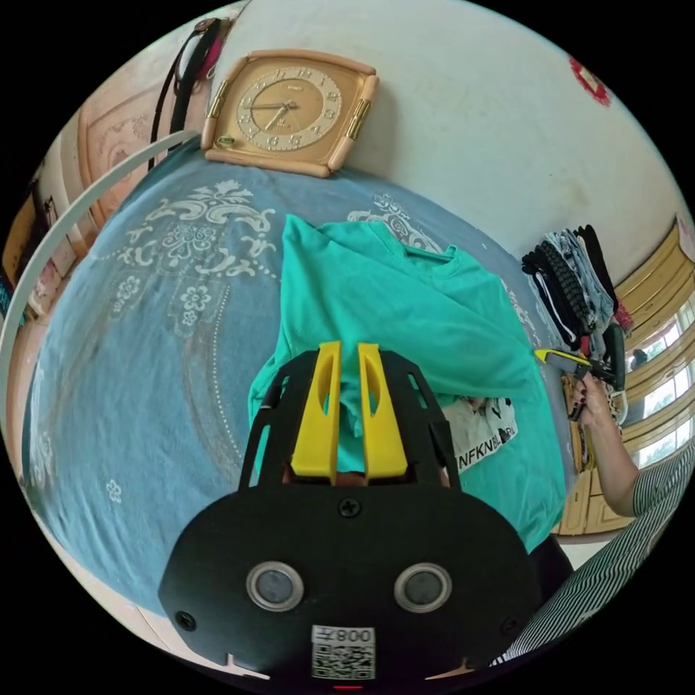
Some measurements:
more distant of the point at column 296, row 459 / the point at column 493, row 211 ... the point at column 493, row 211
